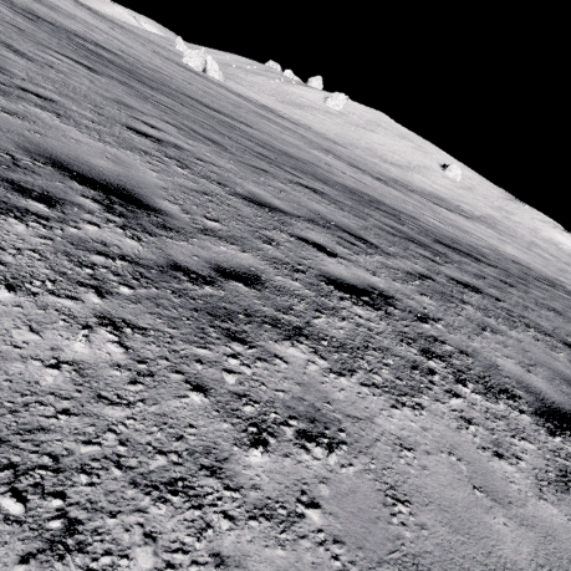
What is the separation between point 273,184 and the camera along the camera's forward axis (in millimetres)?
7254

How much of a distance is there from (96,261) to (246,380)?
108cm

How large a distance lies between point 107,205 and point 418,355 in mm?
2643

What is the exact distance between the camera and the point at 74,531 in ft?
3.41

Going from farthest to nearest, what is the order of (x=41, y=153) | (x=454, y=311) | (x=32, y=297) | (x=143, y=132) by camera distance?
1. (x=143, y=132)
2. (x=454, y=311)
3. (x=41, y=153)
4. (x=32, y=297)

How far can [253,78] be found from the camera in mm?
68862

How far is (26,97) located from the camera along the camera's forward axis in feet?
15.4

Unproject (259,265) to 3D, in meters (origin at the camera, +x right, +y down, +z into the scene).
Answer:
(-0.21, -0.17, 3.32)

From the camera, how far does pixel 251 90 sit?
58.8 m

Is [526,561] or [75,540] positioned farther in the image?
[526,561]

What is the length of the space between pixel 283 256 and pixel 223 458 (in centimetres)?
255

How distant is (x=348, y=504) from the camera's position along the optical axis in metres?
1.50

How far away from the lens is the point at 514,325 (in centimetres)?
592

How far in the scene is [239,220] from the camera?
13.9 ft

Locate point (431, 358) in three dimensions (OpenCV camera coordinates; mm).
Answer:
(1198, 599, 3205)

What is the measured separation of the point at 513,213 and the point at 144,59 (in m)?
61.9

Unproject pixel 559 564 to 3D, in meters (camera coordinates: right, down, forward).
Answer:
(1.22, 1.24, 1.72)

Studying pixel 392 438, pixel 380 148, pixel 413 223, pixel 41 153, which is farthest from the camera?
pixel 380 148

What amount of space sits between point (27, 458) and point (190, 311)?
1.13m

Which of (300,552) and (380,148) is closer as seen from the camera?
(300,552)

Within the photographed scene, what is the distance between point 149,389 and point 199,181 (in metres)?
3.85

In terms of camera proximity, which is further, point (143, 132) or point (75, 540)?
point (143, 132)

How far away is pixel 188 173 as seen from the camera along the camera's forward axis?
16.6ft
